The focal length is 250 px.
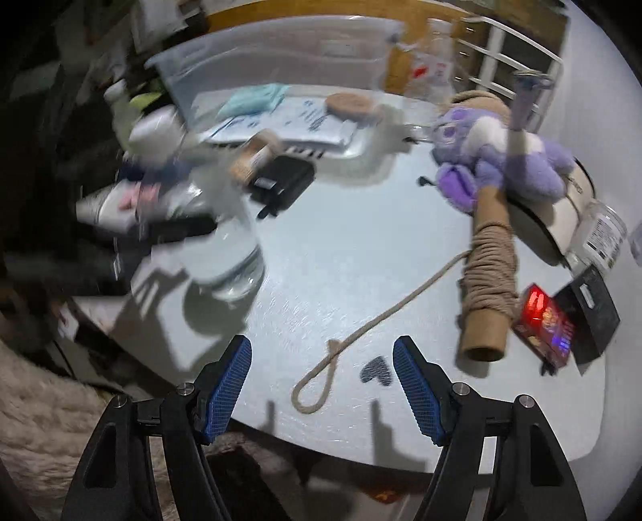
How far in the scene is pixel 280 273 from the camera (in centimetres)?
24.2

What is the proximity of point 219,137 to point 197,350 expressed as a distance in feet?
1.201

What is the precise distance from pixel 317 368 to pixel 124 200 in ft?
1.302

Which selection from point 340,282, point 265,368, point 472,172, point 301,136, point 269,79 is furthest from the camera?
point 269,79

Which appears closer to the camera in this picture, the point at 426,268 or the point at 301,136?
the point at 426,268

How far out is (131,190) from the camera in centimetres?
30.0

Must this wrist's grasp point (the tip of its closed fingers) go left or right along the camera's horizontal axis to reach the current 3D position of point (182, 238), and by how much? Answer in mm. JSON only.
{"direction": "left", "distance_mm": 77}

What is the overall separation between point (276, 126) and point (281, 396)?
1.282 ft

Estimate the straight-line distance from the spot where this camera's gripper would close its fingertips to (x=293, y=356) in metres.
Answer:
0.085

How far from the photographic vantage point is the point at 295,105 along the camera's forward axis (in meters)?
0.401

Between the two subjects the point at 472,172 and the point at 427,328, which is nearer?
the point at 427,328

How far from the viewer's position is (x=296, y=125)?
350 millimetres

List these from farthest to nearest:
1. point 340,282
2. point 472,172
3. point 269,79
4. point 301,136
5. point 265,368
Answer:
point 269,79 → point 301,136 → point 472,172 → point 340,282 → point 265,368

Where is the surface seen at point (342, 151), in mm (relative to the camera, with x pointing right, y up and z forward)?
(27, 181, 330)

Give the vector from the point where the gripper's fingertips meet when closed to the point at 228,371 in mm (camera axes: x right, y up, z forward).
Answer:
(-38, -1, -43)

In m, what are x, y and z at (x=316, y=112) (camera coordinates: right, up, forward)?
(-0.012, 0.294, 0.378)

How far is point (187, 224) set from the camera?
118 mm

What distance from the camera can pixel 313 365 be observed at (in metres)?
0.198

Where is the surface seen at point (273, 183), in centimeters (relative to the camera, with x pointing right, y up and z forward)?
(-5.9, 10.9, 27.4)

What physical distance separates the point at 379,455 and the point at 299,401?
8.2 centimetres

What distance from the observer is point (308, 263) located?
0.247 m

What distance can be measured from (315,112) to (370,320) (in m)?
0.375

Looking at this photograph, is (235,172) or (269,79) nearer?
(235,172)

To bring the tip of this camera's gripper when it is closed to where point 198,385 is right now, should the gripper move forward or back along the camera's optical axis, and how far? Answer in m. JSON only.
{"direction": "back", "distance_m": 0.054}

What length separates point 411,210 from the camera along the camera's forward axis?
278 millimetres

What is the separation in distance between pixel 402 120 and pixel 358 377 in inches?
18.14

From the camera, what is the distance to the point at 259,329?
21.5 cm
